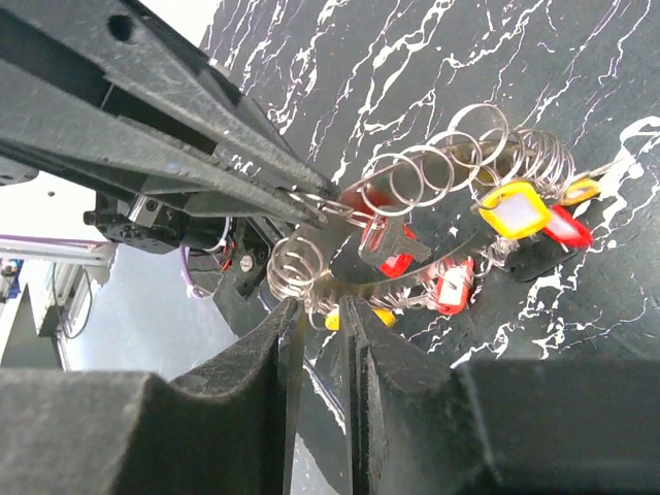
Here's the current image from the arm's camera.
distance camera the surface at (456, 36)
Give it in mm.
316 millimeters.
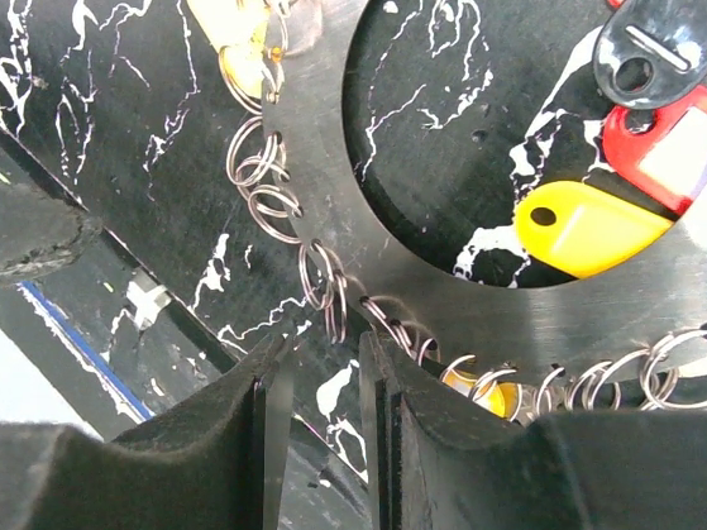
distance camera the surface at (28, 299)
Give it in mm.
268 millimeters.
